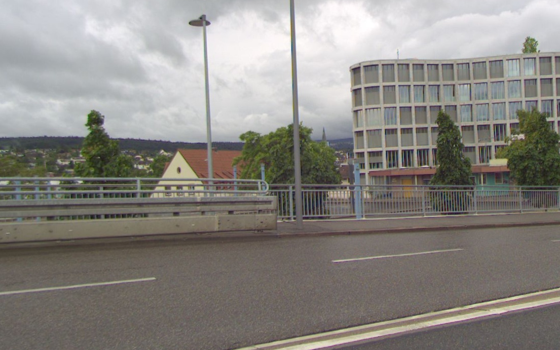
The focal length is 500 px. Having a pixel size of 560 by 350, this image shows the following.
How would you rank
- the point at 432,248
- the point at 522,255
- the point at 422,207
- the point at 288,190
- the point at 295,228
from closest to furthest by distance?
the point at 522,255 < the point at 432,248 < the point at 295,228 < the point at 288,190 < the point at 422,207

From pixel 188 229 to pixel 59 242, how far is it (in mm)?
2435

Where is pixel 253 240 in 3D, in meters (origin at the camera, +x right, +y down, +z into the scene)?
(-0.58, 1.40, 11.18)

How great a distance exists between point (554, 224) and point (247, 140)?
48.5 m

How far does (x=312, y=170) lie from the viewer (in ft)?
49.9

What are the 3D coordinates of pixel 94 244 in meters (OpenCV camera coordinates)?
(-3.53, 1.27, 9.92)

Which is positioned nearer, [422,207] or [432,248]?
[432,248]

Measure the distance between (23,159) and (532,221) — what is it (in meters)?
57.7

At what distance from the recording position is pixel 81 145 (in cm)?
1297

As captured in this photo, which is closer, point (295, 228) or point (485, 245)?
point (485, 245)

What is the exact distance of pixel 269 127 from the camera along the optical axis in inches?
2367

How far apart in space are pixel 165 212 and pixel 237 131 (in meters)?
51.0

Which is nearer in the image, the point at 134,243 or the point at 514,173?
the point at 134,243

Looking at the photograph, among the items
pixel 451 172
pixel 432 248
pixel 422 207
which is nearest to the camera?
pixel 432 248

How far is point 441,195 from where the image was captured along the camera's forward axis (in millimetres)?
18214

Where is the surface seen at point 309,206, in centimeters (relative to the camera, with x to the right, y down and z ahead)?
(91, 93, 1512)

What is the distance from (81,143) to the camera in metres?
13.0

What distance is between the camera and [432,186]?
1667 cm

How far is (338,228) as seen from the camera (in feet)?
40.5

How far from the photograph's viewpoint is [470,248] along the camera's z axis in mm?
9229

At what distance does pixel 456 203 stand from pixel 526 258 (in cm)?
1017

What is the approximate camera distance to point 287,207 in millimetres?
14358

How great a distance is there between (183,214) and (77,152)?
4.05 meters
